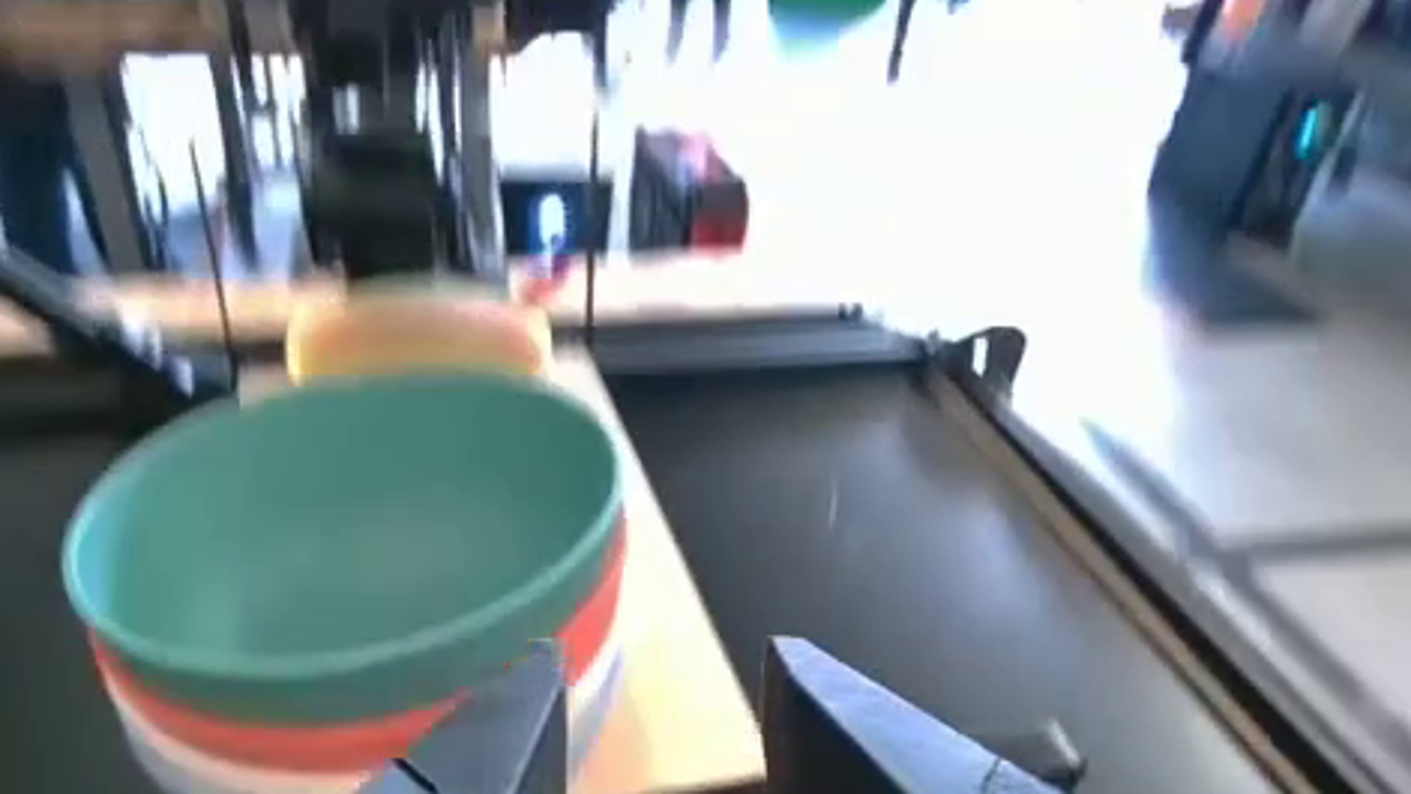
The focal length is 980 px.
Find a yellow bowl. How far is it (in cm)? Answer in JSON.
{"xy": [396, 325], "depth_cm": 45.4}
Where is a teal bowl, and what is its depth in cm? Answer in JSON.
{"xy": [337, 543], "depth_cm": 32.6}
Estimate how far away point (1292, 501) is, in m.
1.984
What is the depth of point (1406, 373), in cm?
241.8
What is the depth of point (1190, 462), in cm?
208.1
